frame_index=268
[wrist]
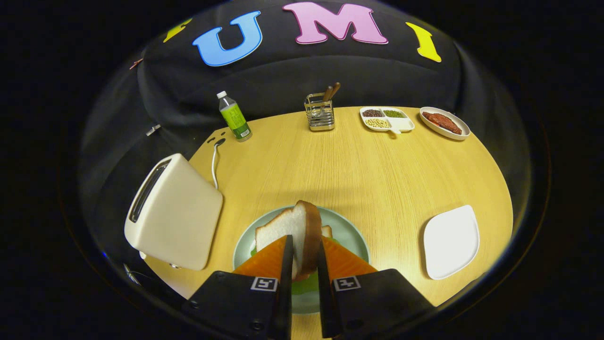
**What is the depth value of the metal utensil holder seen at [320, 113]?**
417 mm

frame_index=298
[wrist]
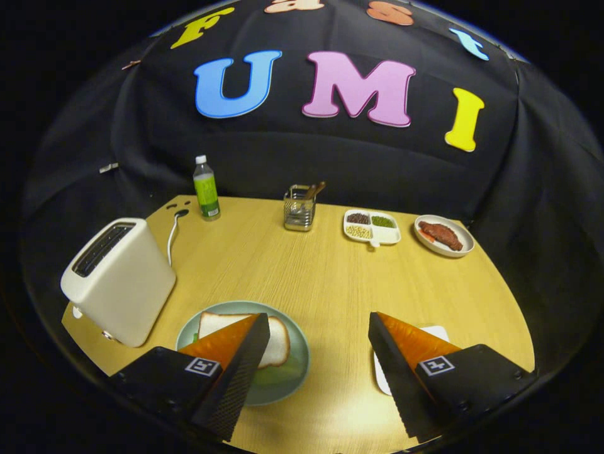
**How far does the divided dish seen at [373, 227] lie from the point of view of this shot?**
544 mm

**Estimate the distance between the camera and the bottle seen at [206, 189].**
556 mm

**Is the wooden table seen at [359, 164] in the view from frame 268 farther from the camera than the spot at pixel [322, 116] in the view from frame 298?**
No

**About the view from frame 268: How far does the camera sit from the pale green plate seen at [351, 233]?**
210 mm

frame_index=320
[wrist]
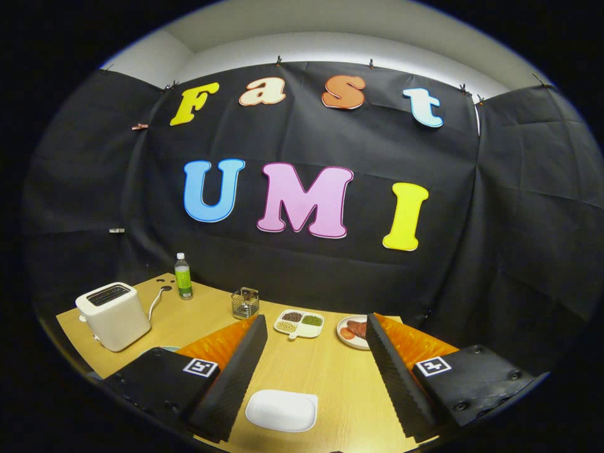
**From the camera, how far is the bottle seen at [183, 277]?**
702 mm

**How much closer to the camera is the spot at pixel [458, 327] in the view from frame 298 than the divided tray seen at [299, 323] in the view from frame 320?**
360 mm

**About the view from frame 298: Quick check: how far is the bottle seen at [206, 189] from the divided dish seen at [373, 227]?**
495 mm

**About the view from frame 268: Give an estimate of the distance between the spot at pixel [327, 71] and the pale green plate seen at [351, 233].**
612 mm

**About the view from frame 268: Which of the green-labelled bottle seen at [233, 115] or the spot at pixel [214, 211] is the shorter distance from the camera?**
The spot at pixel [214, 211]

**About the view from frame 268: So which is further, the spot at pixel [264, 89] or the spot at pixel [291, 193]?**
The spot at pixel [264, 89]

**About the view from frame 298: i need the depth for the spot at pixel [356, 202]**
745 mm

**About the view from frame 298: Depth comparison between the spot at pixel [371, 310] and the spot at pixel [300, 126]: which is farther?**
The spot at pixel [300, 126]

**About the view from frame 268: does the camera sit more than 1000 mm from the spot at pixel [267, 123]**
No

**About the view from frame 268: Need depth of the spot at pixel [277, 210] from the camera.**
247 mm

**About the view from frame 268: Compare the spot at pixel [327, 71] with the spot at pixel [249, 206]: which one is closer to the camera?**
The spot at pixel [249, 206]

